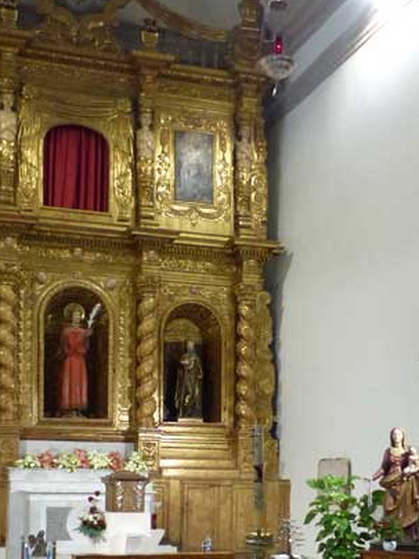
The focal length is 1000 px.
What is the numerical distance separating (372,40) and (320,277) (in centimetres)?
374

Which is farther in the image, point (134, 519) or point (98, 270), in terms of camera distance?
point (98, 270)

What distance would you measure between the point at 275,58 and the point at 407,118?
254cm

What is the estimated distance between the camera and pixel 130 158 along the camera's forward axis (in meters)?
17.6

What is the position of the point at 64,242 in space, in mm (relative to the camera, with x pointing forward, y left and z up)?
(16905, 2441, 611)

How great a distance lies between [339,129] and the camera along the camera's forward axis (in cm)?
1587

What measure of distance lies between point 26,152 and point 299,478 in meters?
7.04

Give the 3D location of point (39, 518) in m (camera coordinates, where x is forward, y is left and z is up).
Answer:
(14.73, 2.54, -3.56)

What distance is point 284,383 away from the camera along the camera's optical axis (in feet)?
57.6

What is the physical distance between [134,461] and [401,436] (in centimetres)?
508

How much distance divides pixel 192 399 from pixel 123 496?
4.39m

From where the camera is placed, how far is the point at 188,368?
57.5ft

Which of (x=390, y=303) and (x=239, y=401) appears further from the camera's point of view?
(x=239, y=401)

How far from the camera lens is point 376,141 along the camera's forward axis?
14.6 meters

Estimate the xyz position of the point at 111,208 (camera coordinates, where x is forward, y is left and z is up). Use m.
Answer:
(17.33, 1.69, 1.21)

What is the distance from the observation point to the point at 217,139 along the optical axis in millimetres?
18216

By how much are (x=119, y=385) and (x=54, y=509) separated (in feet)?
8.91

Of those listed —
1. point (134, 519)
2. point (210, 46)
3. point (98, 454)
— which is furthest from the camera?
point (210, 46)

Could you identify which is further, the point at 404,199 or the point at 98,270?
the point at 98,270

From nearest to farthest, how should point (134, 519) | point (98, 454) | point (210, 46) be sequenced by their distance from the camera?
point (134, 519) < point (98, 454) < point (210, 46)

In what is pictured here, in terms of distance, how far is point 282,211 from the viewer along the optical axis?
1825 centimetres

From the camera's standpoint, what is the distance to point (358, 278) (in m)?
14.8

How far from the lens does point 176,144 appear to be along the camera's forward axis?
59.0 ft
